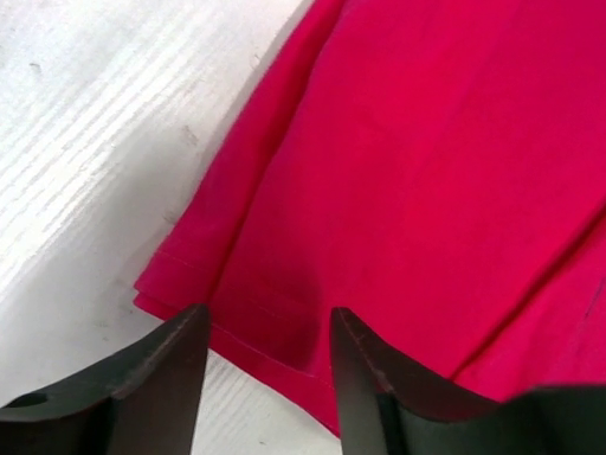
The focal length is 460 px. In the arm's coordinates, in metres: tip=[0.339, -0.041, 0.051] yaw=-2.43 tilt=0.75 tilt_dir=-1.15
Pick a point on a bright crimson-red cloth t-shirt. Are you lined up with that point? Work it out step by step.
Bright crimson-red cloth t-shirt: at (442, 166)
Spot straight below the gripper: (256, 301)
Gap right in the picture: about 0.075 m
Gap up in the picture: about 0.050 m
Picture right, in the arm's axes = (cos(yaw), sin(yaw)) = (cos(-2.43), sin(-2.43)) = (-0.757, -0.653)
Picture up, in the arm's axes = (-sin(yaw), cos(yaw)) = (0.653, -0.757)
Move = gap right * picture right + gap up * picture up = 0.075 * (-0.757, -0.653) + 0.050 * (0.653, -0.757) = (-0.024, -0.087) m
Target = tip + move = (0.339, -0.041) + (-0.024, -0.087) = (0.315, -0.128) m
Distance to move = sqrt((-0.024)^2 + (-0.087)^2) = 0.090 m
Lined up (within 0.02 m)? 0.090 >= 0.02, so no
